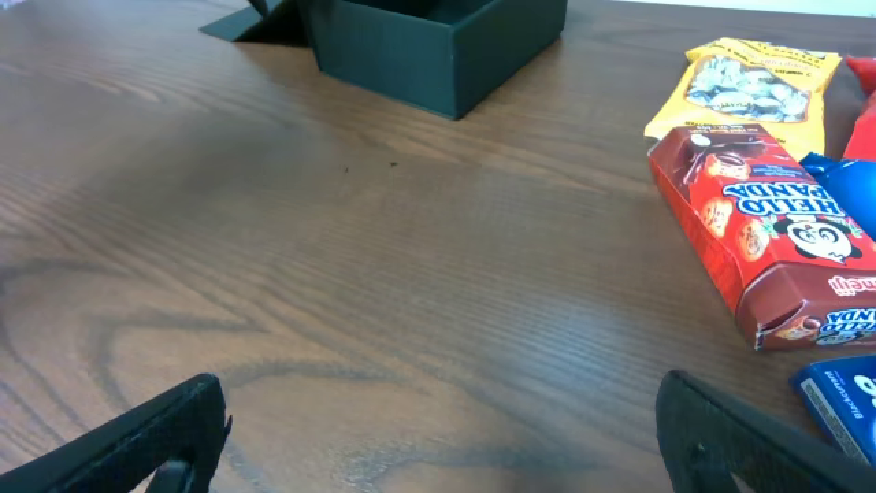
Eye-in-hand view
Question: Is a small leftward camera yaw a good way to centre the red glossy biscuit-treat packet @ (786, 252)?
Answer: no

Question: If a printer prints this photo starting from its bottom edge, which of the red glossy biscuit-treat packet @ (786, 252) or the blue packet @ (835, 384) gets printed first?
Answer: the blue packet

